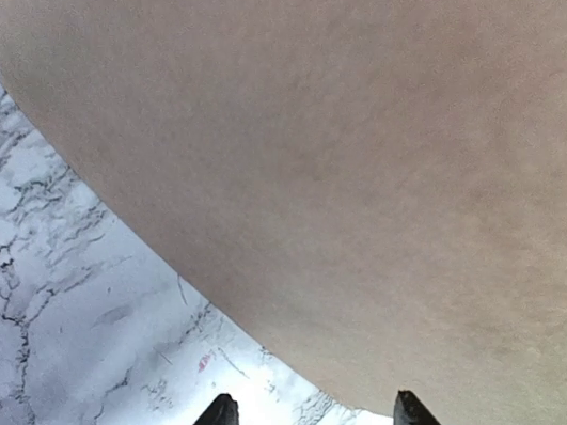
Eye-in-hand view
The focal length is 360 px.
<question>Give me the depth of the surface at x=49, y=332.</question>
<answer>12.7 cm</answer>
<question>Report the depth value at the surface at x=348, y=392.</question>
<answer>15.6 cm</answer>
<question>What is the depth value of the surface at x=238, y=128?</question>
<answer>6.7 cm</answer>
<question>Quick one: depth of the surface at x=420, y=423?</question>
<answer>6.9 cm</answer>
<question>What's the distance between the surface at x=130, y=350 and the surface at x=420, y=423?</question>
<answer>12.3 cm</answer>
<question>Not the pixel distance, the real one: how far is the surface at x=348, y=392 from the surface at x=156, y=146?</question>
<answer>13.8 cm</answer>
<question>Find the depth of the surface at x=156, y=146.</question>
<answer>8.9 cm</answer>
